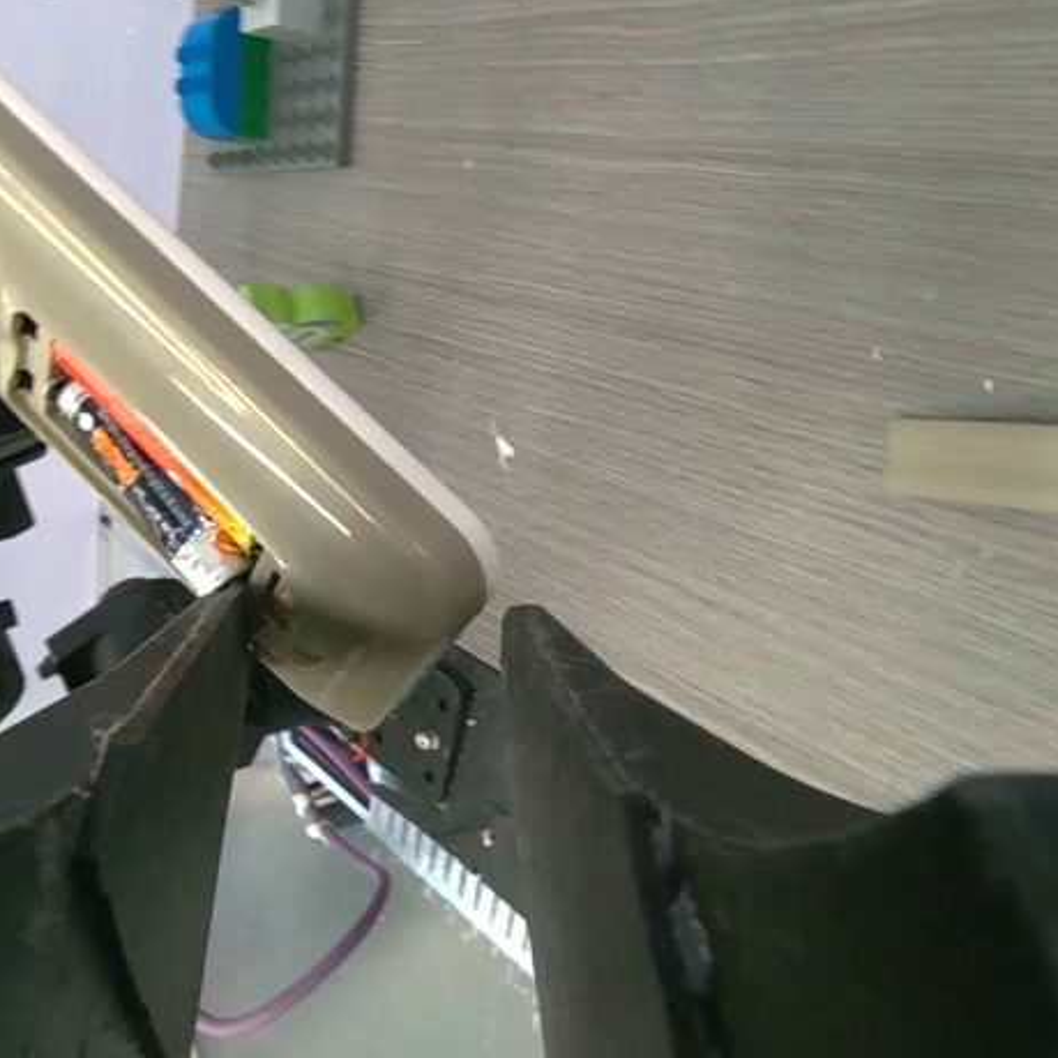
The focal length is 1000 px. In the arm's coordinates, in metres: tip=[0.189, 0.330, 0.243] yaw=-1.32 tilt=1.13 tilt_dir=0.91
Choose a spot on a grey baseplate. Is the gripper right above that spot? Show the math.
Grey baseplate: pixel (314, 65)
Spot straight below the gripper: (370, 620)
Offset right in the picture: about -0.321 m
Offset up in the picture: about 0.210 m
Picture right, in the arm's axes = (cos(yaw), sin(yaw)) = (cos(-1.32), sin(-1.32)) = (0.248, -0.969)
Picture up, in the arm's axes = (-sin(yaw), cos(yaw)) = (0.969, 0.248)
Move = offset right * picture right + offset up * picture up = -0.321 * (0.248, -0.969) + 0.210 * (0.969, 0.248) = (0.124, 0.363) m
Goal = tip + move = (0.189, 0.330) + (0.124, 0.363) = (0.313, 0.693) m
Distance to move = sqrt(0.124^2 + 0.363^2) = 0.384 m
Lined up (within 0.02 m)? 0.384 >= 0.02, so no
